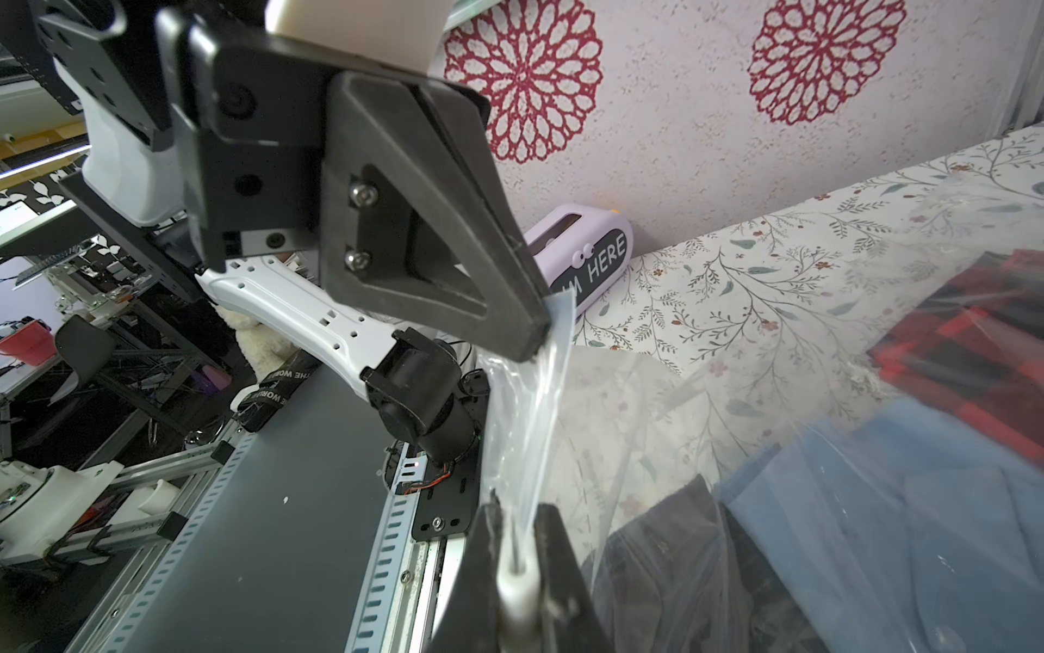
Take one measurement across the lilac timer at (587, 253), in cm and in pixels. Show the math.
Actual size ≈ 13.2 cm
Edges: (549, 214), (614, 281)
Size in the image = sqrt((614 - 549)^2 + (281 - 214)^2) = 93 px
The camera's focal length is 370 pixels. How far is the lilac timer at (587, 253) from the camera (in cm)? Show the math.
Depth = focal length * actual size / size in the image = 370 * 13.2 / 93 = 52.5 cm
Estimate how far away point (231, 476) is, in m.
0.586
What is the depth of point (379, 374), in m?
0.328
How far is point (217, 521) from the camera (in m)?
0.523
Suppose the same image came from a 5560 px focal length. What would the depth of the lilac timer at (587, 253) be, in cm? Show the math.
Depth = focal length * actual size / size in the image = 5560 * 13.2 / 93 = 789.2 cm
